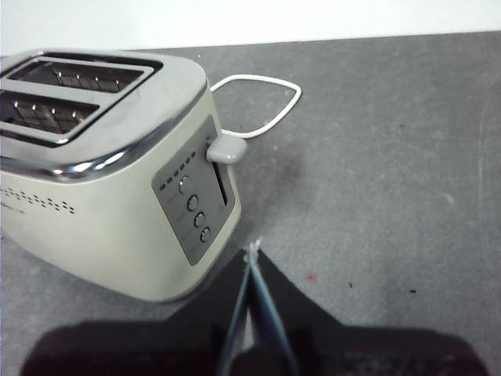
Q: Please report the distance between the fingertips and the button. Measure in cm. Round it.
A: 15 cm
